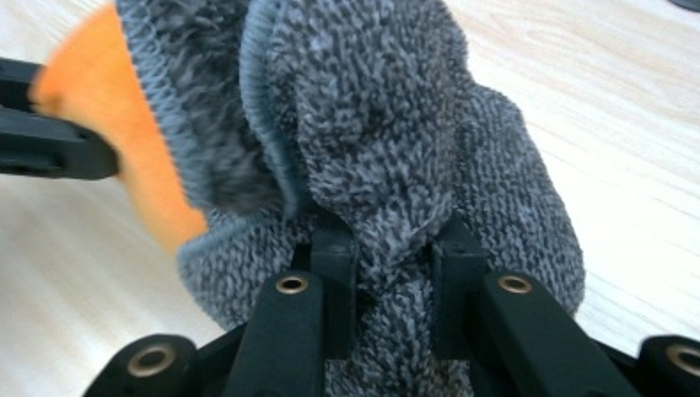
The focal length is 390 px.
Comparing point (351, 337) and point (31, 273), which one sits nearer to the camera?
point (351, 337)

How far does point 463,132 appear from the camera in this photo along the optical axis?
0.308 feet

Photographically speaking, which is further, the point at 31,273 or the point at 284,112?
the point at 31,273

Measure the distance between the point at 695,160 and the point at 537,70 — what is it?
0.092 m

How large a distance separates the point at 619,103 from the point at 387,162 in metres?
0.208

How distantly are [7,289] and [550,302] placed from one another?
10.07 inches

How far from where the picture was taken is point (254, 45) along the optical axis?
0.220 ft

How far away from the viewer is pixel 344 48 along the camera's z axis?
0.065 metres

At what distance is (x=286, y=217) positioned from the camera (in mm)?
89

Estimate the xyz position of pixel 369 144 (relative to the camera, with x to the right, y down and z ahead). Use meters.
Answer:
(0.004, -0.010, 0.072)

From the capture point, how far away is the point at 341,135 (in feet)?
0.228

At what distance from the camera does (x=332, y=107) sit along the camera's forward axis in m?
0.067

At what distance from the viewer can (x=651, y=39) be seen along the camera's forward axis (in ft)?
0.759

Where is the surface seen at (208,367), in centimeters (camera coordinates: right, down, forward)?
(-2.3, 2.8, 6.2)

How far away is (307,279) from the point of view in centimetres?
7.0

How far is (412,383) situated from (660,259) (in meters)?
0.169

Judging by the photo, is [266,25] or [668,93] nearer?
[266,25]

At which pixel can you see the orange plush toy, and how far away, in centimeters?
[149, 181], 12.5 centimeters

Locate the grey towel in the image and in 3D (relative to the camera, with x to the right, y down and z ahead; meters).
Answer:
[388, 128], at (0.007, -0.013, 0.071)
